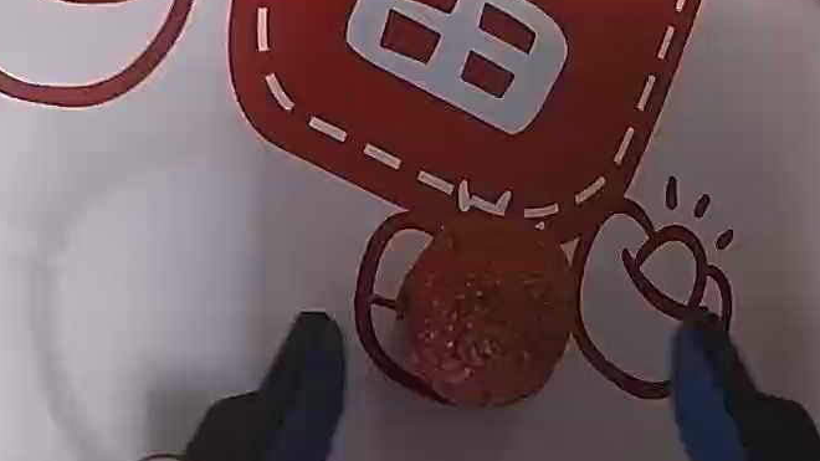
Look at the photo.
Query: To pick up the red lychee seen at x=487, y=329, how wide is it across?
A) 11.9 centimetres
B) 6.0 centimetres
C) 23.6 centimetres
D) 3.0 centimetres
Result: D) 3.0 centimetres
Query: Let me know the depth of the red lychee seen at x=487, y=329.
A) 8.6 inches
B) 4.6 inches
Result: B) 4.6 inches
